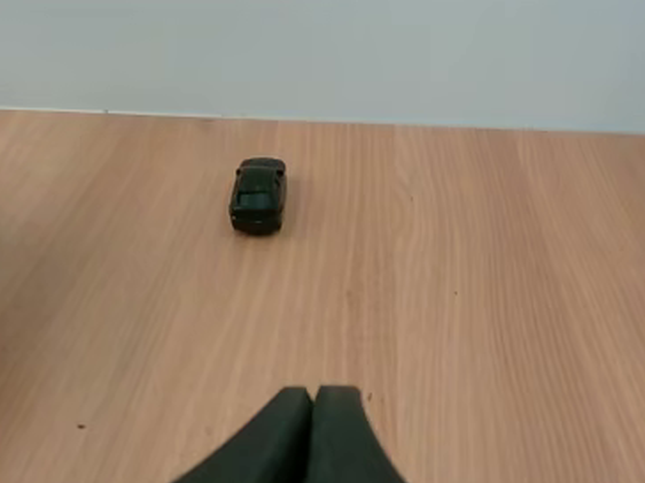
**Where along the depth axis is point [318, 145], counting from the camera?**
18.1 inches.

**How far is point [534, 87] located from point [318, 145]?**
6.1 inches.

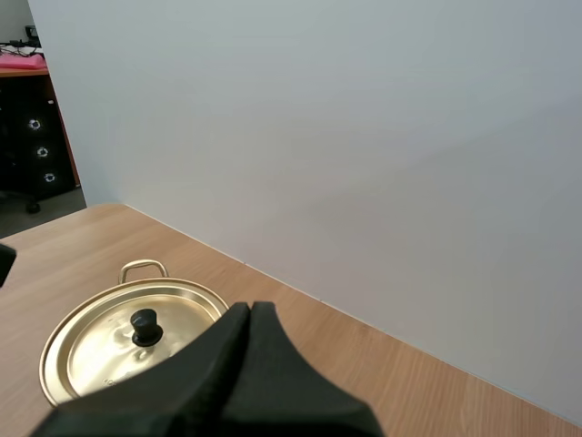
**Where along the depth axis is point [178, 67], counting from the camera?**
18.7 inches.

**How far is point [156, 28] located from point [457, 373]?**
23.0 inches.

